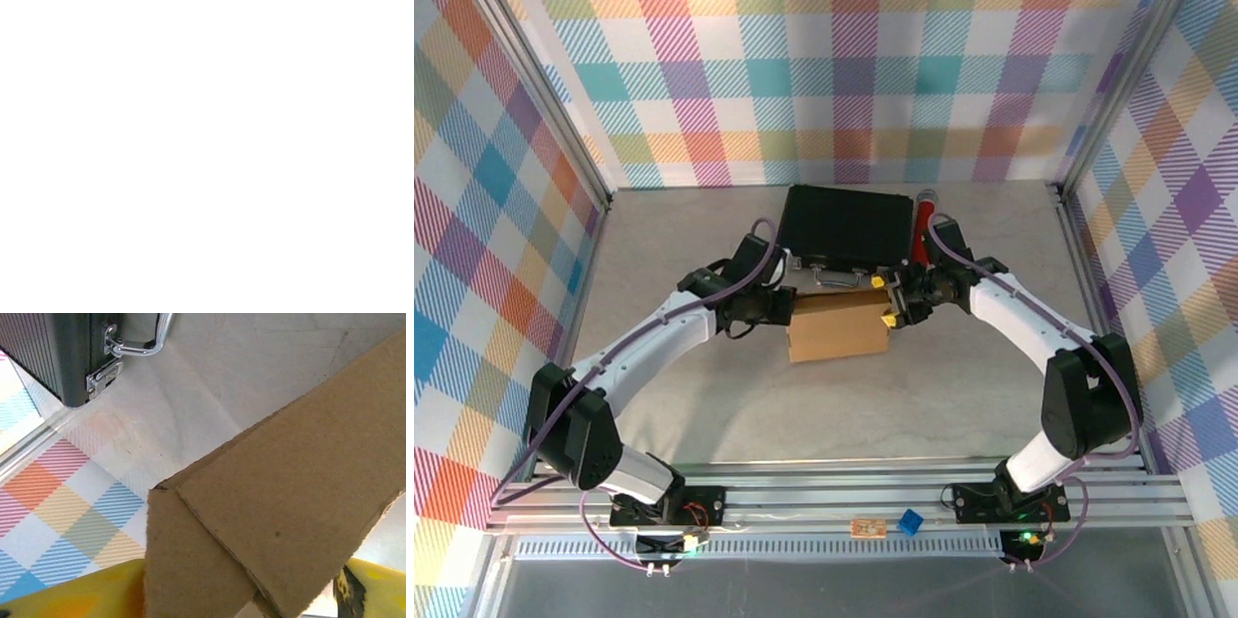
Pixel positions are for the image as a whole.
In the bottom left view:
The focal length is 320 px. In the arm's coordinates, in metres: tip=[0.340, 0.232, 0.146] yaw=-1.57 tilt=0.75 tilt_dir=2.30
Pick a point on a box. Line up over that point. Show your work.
Box: at (307, 487)
Spot straight below the gripper: (393, 348)
Gap right in the image ≈ 0.005 m, after correcting for the viewing angle (in raw pixels, the point is left of the landing spot)
Gap up in the image ≈ 0.019 m, after correcting for the viewing angle (in raw pixels, the point is below the landing spot)
Image right, in the arm's axes = (cos(yaw), sin(yaw)) = (cos(-1.57), sin(-1.57)) = (0.001, -1.000)
Image up, in the arm's axes = (-sin(yaw), cos(yaw)) = (1.000, 0.001)
Move = gap right × image right + gap up × image up = 0.005 × (0.001, -1.000) + 0.019 × (1.000, 0.001) = (0.019, -0.005) m
New position = tip + move = (0.340, 0.232) + (0.019, -0.005) = (0.359, 0.227) m
Distance to move = √(0.019² + (-0.005)²) = 0.01965 m
Lined up before moving (within 0.02 m)? 0.01965 < 0.02, so yes
